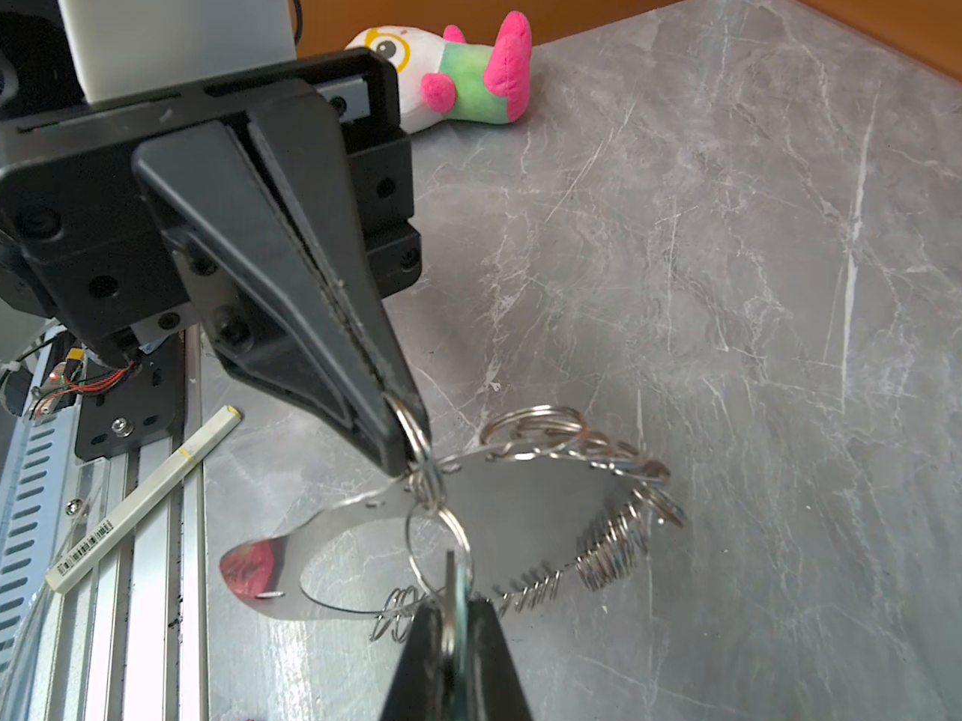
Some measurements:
Measure the gap from the fingertips to the key at pixel (x=457, y=598). Report lengths in inches. 0.7
